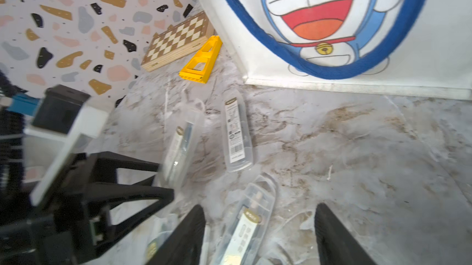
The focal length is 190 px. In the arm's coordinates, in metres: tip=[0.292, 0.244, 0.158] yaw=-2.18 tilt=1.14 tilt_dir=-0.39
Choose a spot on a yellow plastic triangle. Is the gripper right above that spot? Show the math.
Yellow plastic triangle: at (206, 56)
Spot straight below the gripper: (315, 235)
Error right in the picture ≈ -0.203 m
Error up in the picture ≈ 0.347 m
Picture right, in the arm's axes = (cos(yaw), sin(yaw)) = (cos(-2.18), sin(-2.18)) = (-0.572, -0.820)
Picture up, in the arm's axes = (-sin(yaw), cos(yaw)) = (0.820, -0.572)
Move = error right · picture right + error up · picture up = -0.203 · (-0.572, -0.820) + 0.347 · (0.820, -0.572) = (0.401, -0.032) m
Goal = tip + move = (0.292, 0.244) + (0.401, -0.032) = (0.693, 0.212) m
Length of the move = √(0.401² + (-0.032)²) = 0.402 m
Lined up (within 0.02 m)? 0.402 ≥ 0.02, so no
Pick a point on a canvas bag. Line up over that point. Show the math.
Canvas bag: at (404, 19)
Spot straight below the gripper: (315, 235)
Error right in the picture ≈ 0.105 m
Error up in the picture ≈ 0.108 m
Picture right, in the arm's axes = (cos(yaw), sin(yaw)) = (cos(-2.18), sin(-2.18)) = (-0.572, -0.820)
Picture up, in the arm's axes = (-sin(yaw), cos(yaw)) = (0.820, -0.572)
Move = error right · picture right + error up · picture up = 0.105 · (-0.572, -0.820) + 0.108 · (0.820, -0.572) = (0.029, -0.148) m
Goal = tip + move = (0.292, 0.244) + (0.029, -0.148) = (0.321, 0.096) m
Length of the move = √(0.029² + (-0.148)²) = 0.151 m
Lined up before moving (within 0.02 m)? 0.151 ≥ 0.02, so no
